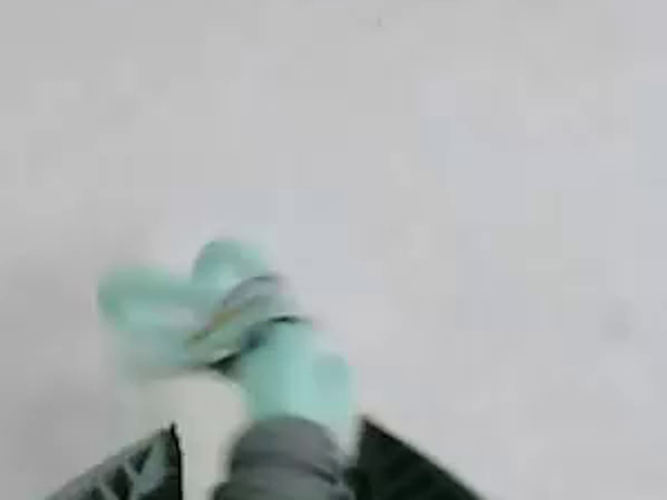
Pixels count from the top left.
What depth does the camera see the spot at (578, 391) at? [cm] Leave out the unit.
24
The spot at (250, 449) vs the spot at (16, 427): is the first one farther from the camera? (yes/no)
no
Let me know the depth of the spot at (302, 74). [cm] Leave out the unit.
27
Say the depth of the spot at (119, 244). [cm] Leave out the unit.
25
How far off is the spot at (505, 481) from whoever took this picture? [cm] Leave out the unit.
23
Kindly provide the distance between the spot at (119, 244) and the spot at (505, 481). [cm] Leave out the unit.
11
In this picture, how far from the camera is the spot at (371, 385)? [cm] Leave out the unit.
24
